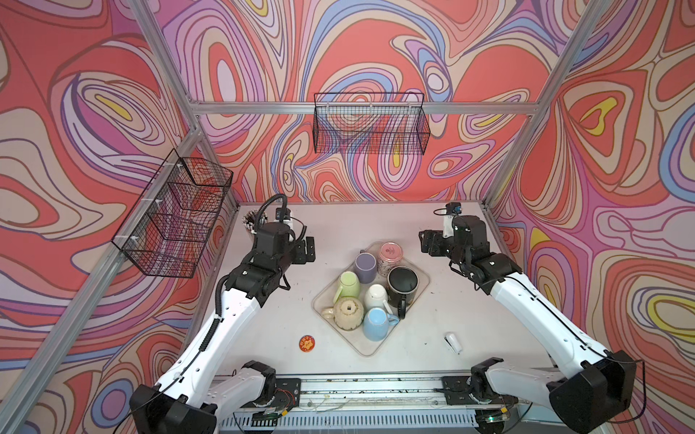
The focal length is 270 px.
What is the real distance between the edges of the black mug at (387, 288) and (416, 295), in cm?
9.2
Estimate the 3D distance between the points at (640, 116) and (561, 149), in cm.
22.3
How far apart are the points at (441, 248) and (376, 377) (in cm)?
43.4
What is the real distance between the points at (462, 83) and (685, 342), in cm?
84.6
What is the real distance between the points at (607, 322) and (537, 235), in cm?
33.5
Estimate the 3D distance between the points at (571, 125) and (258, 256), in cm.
95.9
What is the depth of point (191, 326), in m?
0.920
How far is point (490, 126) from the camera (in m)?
0.995
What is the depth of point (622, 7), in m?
0.656
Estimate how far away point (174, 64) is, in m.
0.806
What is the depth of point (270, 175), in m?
1.156
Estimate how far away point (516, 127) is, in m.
0.990
